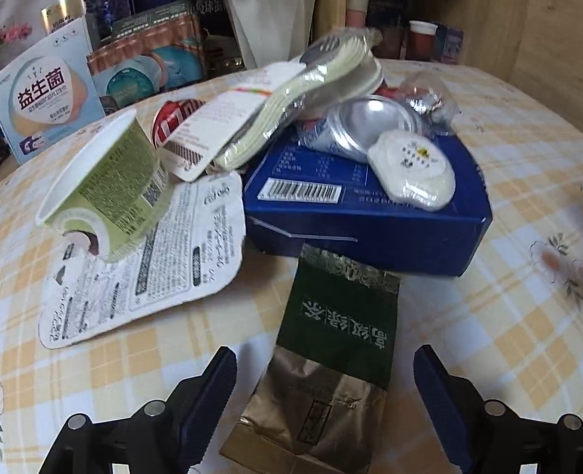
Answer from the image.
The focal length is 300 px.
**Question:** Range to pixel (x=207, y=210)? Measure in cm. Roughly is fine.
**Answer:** I'd say 14 cm.

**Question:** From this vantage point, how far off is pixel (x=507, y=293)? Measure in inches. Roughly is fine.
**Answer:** The camera is 6 in from pixel (x=507, y=293).

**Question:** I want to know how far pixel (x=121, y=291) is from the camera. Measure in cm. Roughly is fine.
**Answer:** That's 13 cm.

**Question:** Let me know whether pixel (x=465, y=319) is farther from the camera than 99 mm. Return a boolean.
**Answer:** true

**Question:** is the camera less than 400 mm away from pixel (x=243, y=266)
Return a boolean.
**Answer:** true

